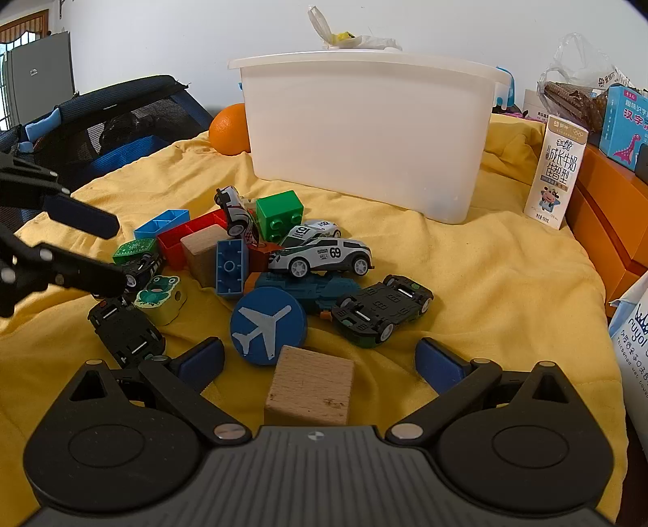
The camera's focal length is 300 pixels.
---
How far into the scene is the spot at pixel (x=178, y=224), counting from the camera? 8.6 inches
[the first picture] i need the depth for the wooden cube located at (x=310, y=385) 4.0 inches
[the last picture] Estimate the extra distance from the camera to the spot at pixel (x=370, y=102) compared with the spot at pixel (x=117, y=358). 3.5 inches
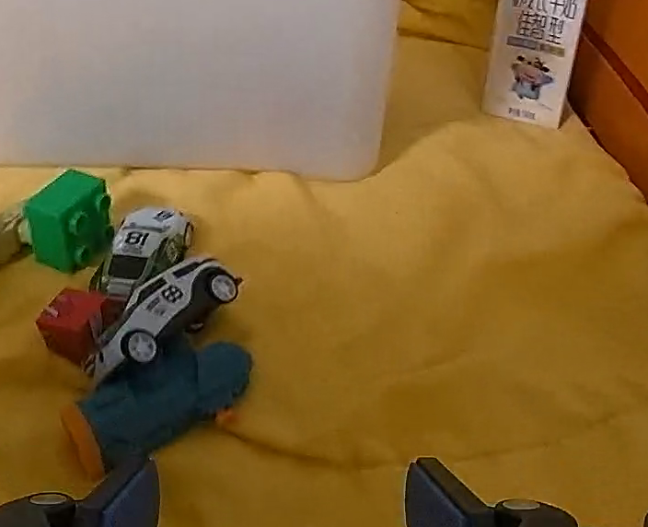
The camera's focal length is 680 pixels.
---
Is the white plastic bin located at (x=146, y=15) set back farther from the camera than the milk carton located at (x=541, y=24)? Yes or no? no
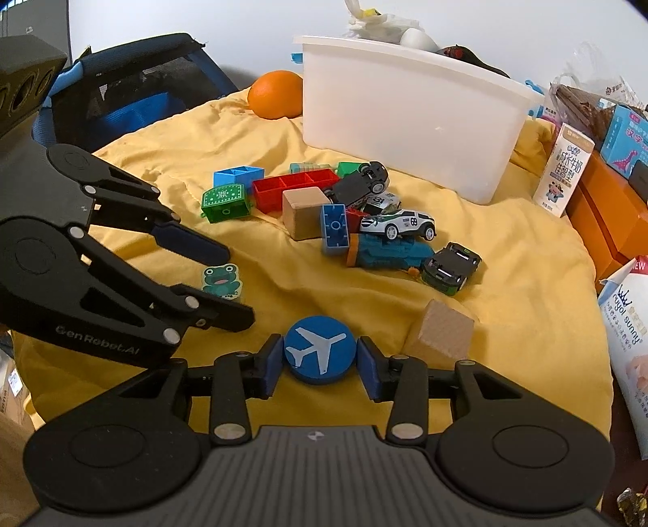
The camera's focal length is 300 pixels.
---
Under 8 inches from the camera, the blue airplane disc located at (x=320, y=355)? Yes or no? yes
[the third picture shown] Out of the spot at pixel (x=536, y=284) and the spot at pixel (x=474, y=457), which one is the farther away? the spot at pixel (x=536, y=284)
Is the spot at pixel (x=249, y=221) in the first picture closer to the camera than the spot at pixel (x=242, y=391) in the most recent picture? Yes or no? no
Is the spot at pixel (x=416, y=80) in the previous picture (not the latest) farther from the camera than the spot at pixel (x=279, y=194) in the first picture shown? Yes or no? yes
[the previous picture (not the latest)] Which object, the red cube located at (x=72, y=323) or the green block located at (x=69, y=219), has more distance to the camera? the green block
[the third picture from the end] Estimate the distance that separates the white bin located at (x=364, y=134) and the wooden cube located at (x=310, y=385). 8.3 inches
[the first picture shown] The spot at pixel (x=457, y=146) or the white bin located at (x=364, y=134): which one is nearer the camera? the spot at pixel (x=457, y=146)
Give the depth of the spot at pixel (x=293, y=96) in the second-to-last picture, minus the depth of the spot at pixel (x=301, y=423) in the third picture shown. 6.5 inches
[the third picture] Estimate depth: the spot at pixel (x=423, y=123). 10.3 inches
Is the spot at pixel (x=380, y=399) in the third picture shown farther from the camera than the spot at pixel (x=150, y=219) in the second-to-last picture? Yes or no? no
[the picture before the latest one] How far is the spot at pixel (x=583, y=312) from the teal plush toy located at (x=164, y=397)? 6.1 inches
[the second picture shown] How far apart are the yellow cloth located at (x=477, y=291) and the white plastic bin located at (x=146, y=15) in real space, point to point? 6.9 inches
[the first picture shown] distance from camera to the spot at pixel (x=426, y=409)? 2.5 inches
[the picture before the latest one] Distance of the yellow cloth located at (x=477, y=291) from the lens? 10.1 inches
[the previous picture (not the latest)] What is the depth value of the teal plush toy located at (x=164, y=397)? 7.7 inches
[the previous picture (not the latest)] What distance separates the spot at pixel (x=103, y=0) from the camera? 10.3 inches
